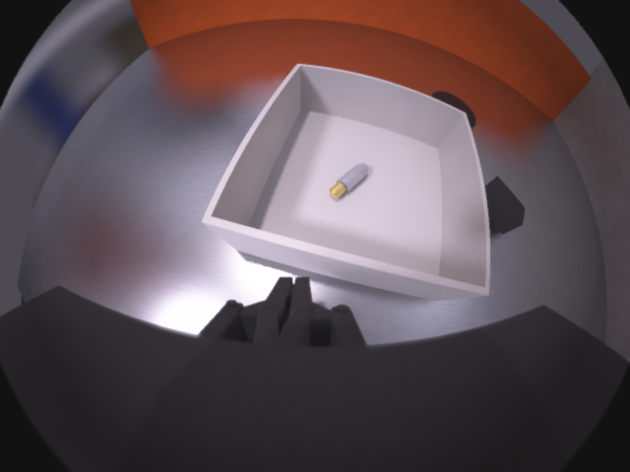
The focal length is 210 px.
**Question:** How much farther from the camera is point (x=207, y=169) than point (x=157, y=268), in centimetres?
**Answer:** 3.8

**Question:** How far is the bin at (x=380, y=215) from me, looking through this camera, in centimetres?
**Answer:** 20.2

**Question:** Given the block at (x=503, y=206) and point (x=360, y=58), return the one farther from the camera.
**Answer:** point (x=360, y=58)

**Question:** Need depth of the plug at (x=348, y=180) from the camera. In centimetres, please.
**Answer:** 19.6

